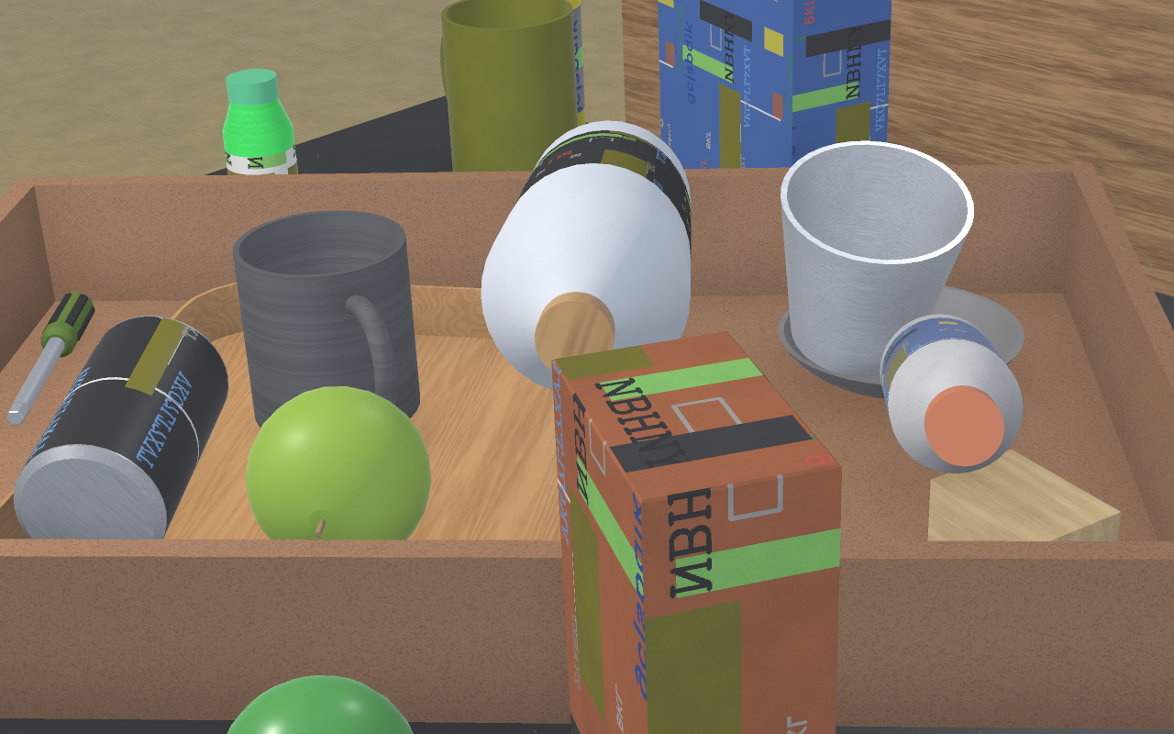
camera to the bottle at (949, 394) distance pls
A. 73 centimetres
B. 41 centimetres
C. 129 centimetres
A. 73 centimetres
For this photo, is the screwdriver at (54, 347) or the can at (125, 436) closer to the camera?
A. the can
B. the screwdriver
A. the can
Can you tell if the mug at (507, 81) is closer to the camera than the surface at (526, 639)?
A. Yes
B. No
B. No
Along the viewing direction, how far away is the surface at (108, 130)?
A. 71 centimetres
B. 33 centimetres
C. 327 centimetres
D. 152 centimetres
C. 327 centimetres
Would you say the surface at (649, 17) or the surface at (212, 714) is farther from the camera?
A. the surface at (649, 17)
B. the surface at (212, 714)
A. the surface at (649, 17)
